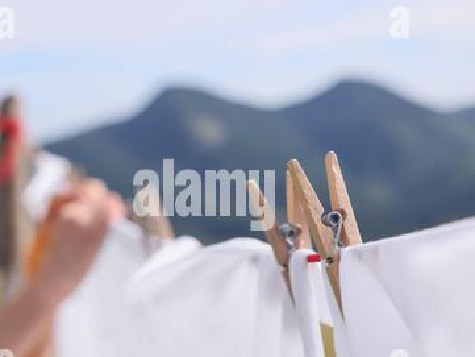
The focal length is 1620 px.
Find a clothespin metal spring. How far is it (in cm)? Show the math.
Position in the image: (337, 232)
Opposite edges: (330, 264), (334, 211)
Size in pixels = sqrt((334 - 330)^2 + (264 - 211)^2) = 53 px
Real size ≈ 2.3 cm
Depth = focal length * real size / size in pixels = 1620 * 2.3 / 53 = 70.3 cm
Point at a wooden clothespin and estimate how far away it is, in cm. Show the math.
Position in the image: (329, 221)
Opposite edges: (325, 156), (342, 314)
Size in pixels = sqrt((342 - 325)^2 + (314 - 156)^2) = 159 px
Real size ≈ 7.1 cm
Depth = focal length * real size / size in pixels = 1620 * 7.1 / 159 = 72.3 cm
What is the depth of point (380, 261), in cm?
69.8
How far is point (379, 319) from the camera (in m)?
0.71
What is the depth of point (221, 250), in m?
0.85
